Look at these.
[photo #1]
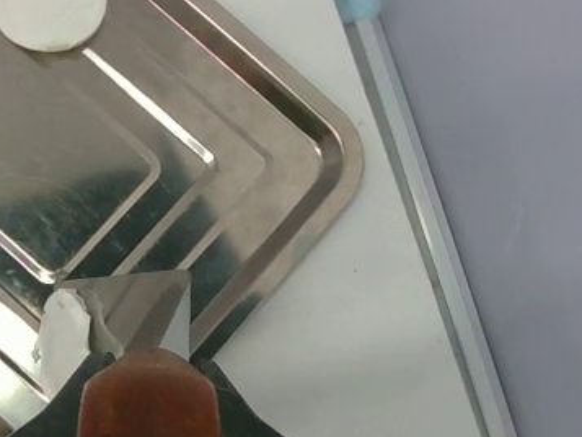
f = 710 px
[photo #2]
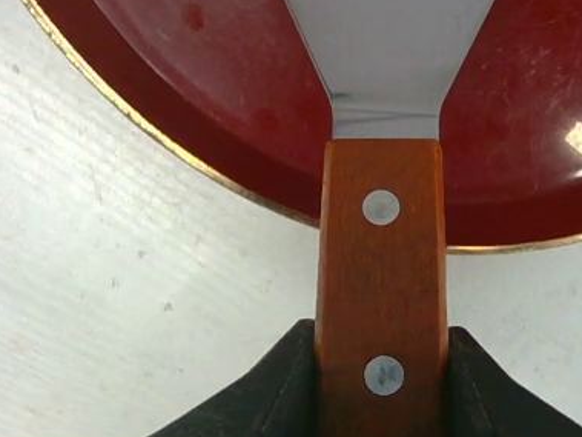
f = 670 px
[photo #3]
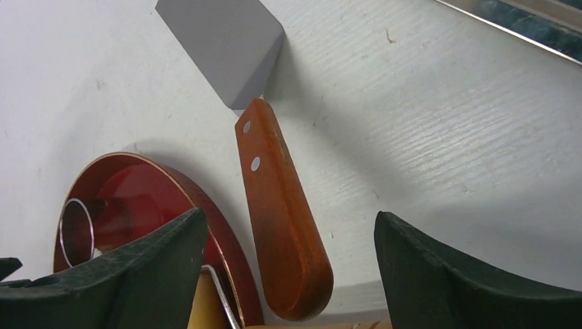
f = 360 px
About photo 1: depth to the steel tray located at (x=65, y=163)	36.6 cm
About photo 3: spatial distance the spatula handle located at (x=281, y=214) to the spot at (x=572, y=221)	12.4 cm
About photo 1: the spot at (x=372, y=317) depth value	39.1 cm
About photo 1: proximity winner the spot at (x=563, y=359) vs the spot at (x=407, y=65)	The spot at (x=563, y=359)
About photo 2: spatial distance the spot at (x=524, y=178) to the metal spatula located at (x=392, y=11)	11.4 cm
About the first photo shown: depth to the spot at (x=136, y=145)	37.8 cm
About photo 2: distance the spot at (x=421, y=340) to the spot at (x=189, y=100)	13.3 cm
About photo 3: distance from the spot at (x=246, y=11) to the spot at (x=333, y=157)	12.6 cm
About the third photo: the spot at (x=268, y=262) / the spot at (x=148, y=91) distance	25.4 cm
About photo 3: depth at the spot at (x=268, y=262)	13.0 cm
